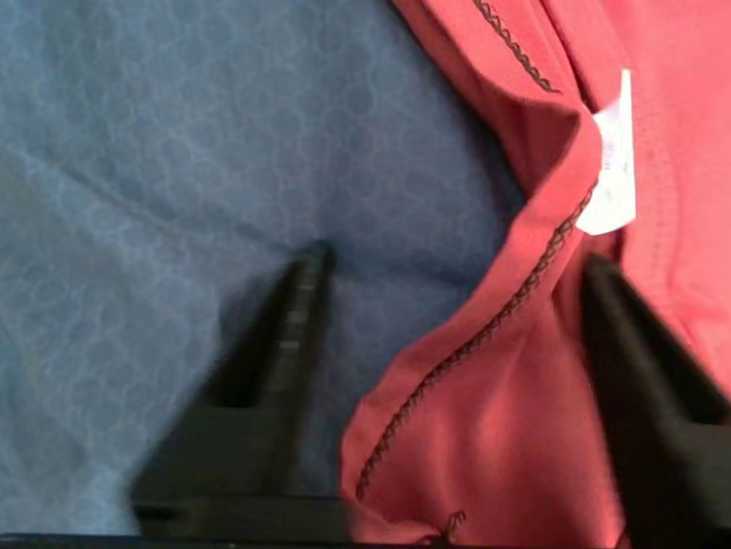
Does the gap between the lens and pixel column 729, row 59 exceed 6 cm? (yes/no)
Yes
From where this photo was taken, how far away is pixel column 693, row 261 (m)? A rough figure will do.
0.14 m
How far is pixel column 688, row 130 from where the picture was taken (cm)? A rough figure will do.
14 cm
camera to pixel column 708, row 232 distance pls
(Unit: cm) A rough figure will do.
14 cm
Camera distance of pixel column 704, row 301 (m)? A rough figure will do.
0.14 m
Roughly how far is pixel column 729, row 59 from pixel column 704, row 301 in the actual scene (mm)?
72 mm
